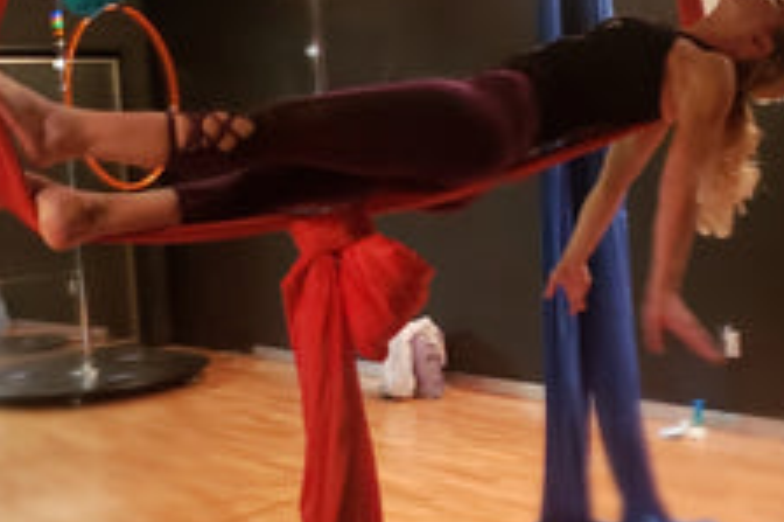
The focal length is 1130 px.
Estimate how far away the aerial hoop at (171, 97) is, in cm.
169.6
